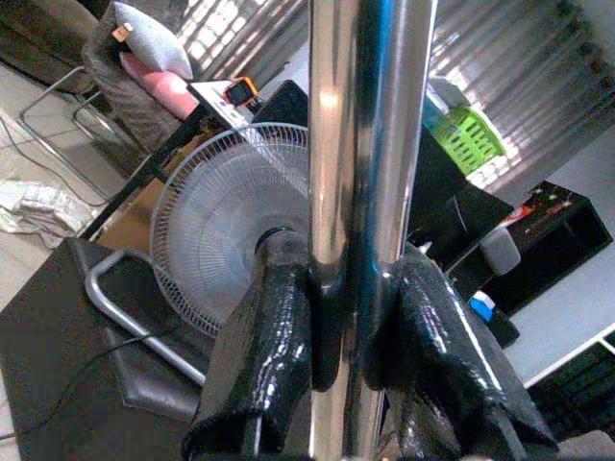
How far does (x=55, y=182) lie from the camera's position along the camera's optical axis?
139.5 cm

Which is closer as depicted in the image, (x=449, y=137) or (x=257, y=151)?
(x=257, y=151)

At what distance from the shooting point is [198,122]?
0.979m

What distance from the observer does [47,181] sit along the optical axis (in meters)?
1.368

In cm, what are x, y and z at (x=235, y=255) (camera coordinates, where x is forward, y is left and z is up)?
(75.8, 13.9, -5.6)

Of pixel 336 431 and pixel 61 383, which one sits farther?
pixel 61 383

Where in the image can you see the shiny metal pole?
(360, 191)

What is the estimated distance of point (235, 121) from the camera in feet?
3.172

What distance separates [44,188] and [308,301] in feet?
4.722

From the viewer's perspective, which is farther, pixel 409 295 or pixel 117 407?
pixel 117 407

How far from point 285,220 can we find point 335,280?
705 mm

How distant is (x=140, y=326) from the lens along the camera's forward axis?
2.494 feet

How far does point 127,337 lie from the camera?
29.32 inches

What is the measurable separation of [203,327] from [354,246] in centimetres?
79.3

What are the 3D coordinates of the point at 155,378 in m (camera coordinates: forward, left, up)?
(0.730, 0.286, -0.285)

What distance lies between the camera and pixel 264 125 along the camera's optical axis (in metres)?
0.732

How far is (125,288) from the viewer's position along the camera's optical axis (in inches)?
32.06

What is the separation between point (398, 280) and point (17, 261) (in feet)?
4.156
